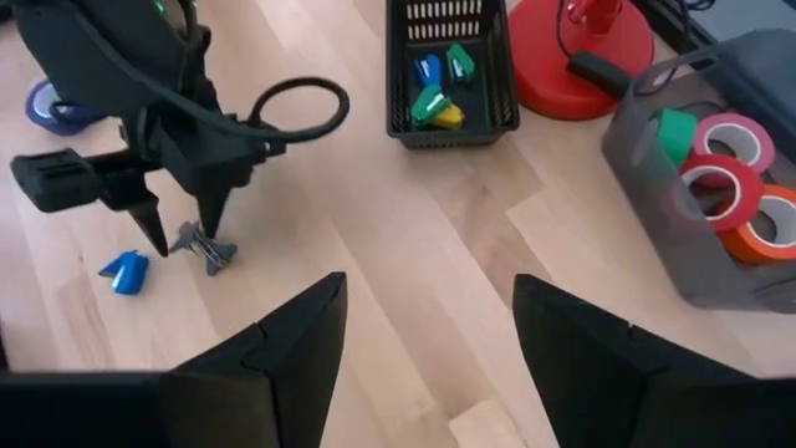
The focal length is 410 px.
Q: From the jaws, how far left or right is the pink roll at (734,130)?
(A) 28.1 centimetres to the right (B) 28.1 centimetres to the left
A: A
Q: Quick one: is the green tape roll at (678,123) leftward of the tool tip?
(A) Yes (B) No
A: B
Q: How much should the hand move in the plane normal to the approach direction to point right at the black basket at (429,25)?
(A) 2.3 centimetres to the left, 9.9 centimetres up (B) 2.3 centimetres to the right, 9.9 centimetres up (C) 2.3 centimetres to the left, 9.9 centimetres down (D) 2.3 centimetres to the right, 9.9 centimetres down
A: B
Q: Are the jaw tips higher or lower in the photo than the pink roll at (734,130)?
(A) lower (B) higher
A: A
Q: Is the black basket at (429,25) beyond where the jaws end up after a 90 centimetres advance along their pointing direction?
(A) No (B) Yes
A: A
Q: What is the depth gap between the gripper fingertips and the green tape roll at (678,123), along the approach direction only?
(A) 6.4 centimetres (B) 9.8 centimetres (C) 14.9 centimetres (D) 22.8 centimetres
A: D
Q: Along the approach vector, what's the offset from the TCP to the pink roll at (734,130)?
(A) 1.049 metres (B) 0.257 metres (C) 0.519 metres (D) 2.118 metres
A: B
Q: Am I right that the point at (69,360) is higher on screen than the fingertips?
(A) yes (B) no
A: B
